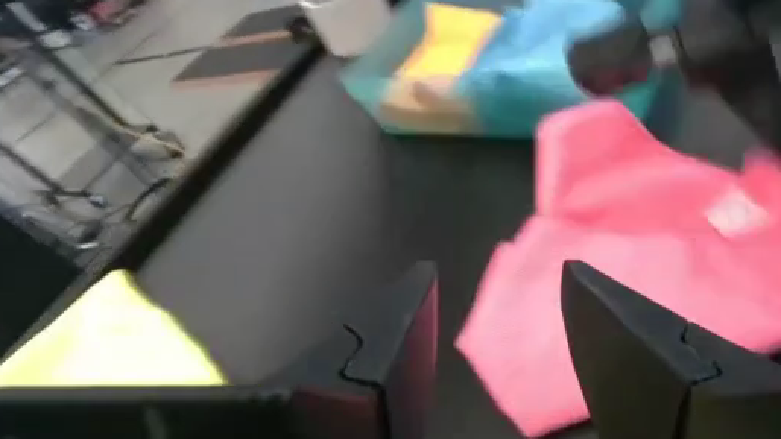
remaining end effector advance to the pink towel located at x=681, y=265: 12 cm
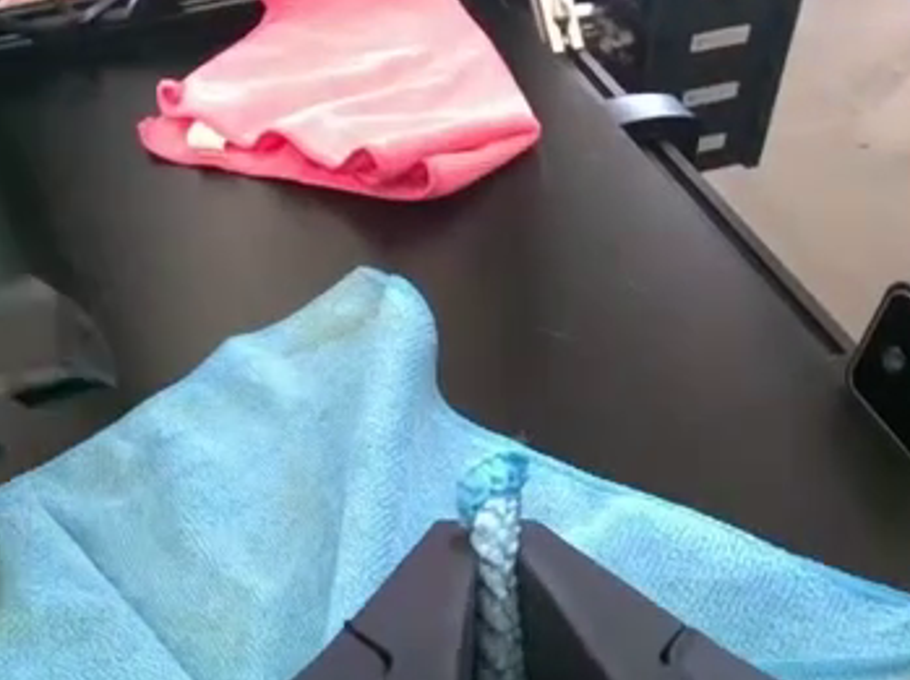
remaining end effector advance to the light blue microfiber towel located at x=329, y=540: 14 cm
